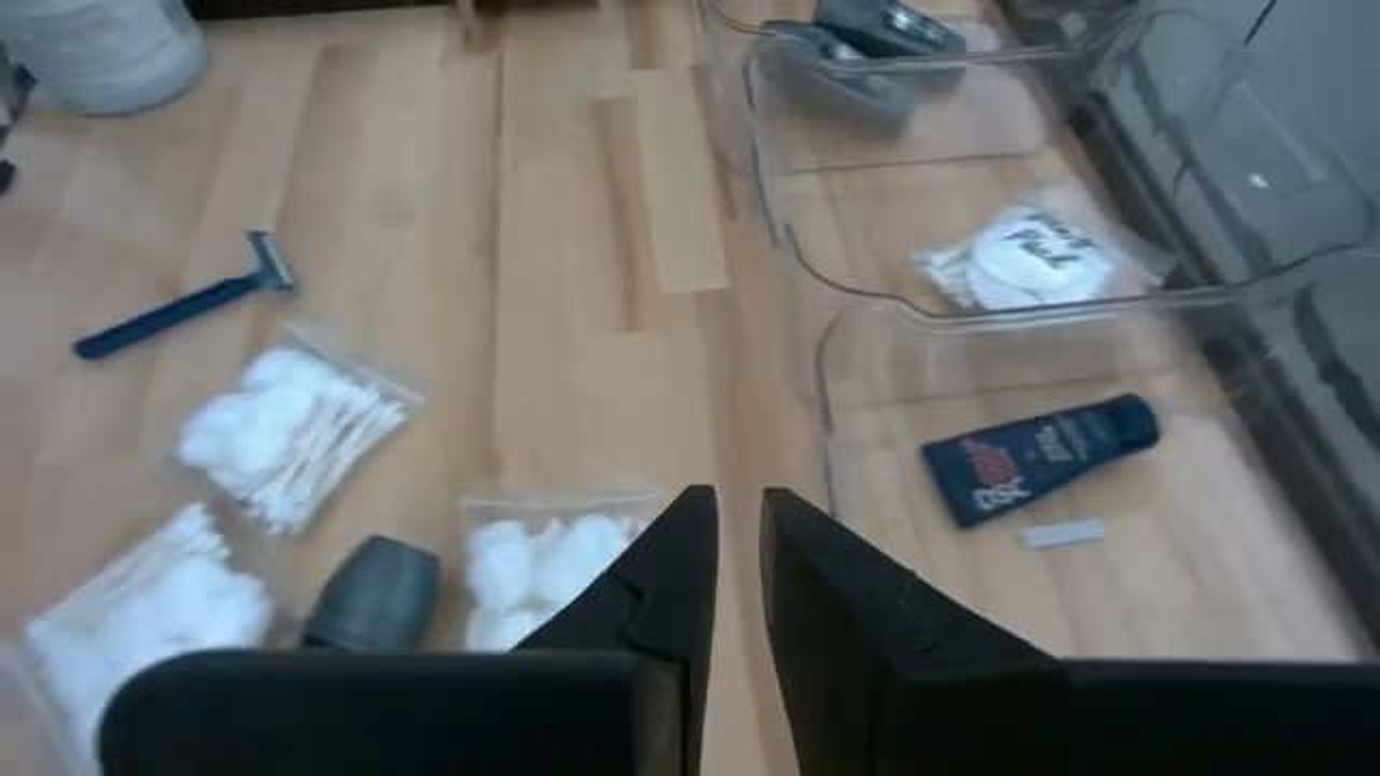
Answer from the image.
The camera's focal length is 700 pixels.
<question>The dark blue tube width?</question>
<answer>3.5 cm.</answer>
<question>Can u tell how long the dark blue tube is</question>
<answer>10.4 cm.</answer>
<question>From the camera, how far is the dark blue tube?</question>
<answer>33.3 cm.</answer>
